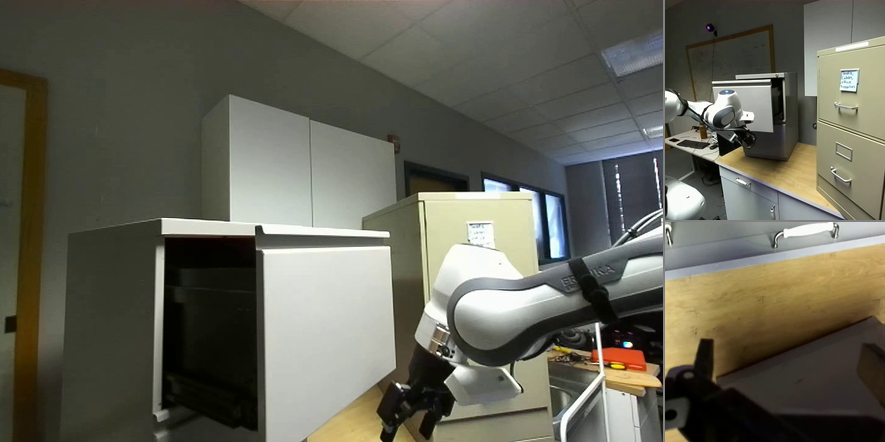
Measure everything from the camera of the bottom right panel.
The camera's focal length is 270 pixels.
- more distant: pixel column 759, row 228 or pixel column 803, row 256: Pixel column 759, row 228
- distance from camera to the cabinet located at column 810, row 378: 523mm
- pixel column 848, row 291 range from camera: 539mm
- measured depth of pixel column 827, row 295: 528mm
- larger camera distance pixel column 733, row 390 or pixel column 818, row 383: Pixel column 818, row 383
